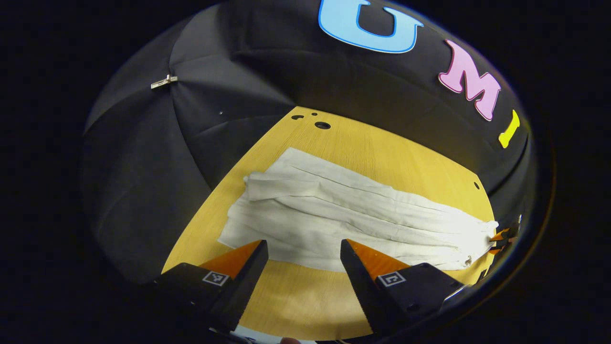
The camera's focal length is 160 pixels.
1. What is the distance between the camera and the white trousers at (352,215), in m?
0.244 metres
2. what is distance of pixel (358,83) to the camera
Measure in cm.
42.1 centimetres
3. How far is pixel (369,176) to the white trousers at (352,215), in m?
0.143 metres
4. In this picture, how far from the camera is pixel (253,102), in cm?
52.2 centimetres
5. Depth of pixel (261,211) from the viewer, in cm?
23.0 centimetres
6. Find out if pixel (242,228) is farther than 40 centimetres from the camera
No
